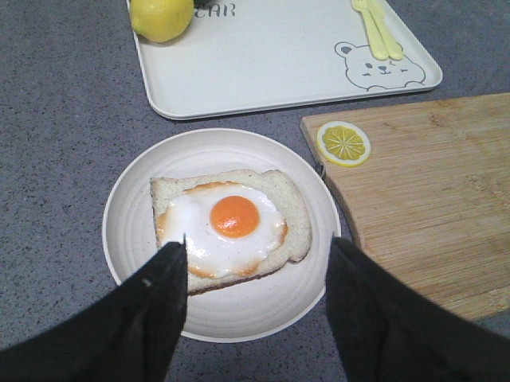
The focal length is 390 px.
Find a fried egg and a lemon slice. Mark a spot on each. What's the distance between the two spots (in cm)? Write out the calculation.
Fried egg: pixel (231, 224), depth ≈ 32.6 cm
Lemon slice: pixel (343, 142), depth ≈ 40.9 cm
Gap in the image plane ≈ 13.4 cm
Depth gap = 40.9 - 32.6 = 8.3 cm
Total distance = sqrt(gap in the image plane^2 + depth gap^2) = sqrt(13.4^2 + 8.3^2) = 15.8 cm
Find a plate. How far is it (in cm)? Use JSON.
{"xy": [253, 309], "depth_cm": 31.1}
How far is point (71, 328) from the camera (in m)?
0.071
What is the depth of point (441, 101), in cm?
47.5
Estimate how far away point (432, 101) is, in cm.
47.3
